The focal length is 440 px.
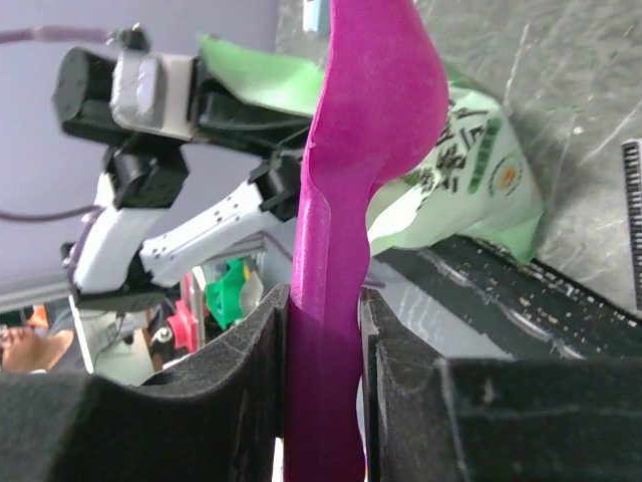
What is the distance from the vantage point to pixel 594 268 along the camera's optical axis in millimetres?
393

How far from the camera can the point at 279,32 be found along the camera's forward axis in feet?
2.577

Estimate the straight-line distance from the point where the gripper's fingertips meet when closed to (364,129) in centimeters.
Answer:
5.6

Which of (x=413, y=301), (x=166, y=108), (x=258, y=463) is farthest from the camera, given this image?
(x=413, y=301)

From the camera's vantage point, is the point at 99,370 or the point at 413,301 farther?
the point at 99,370

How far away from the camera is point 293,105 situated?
0.312 meters

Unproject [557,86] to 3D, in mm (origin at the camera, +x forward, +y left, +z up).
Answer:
(392, -222, 145)

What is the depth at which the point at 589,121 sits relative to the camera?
374 mm

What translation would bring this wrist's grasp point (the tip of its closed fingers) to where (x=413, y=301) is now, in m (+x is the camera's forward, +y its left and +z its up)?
(0.457, -0.128, -0.067)

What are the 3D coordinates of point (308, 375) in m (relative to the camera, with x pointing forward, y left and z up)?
(0.121, 0.003, -0.037)

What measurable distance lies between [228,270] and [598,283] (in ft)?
2.864

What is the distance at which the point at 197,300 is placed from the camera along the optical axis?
4.878 ft

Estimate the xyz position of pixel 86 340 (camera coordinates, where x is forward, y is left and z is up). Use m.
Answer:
(0.981, 0.511, -0.218)

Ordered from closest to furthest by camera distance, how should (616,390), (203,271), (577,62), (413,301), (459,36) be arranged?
(616,390) → (577,62) → (459,36) → (413,301) → (203,271)

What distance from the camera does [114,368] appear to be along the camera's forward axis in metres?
1.009

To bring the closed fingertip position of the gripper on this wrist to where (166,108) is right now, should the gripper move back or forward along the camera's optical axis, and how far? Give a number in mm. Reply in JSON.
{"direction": "forward", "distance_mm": 161}

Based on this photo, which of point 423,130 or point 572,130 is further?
point 572,130

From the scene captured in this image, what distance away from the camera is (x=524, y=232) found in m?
0.422

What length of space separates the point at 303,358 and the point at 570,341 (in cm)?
40.4

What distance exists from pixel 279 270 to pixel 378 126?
0.826m

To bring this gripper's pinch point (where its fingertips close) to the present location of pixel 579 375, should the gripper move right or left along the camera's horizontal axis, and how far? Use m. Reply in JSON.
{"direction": "right", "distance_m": 0.016}

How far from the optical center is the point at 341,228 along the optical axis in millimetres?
131

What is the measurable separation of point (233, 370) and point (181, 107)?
0.282m

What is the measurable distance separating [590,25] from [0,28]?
0.719 meters

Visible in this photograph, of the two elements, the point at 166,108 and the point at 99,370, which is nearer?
the point at 166,108

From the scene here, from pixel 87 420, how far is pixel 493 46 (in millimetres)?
498

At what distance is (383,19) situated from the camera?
5.20 inches
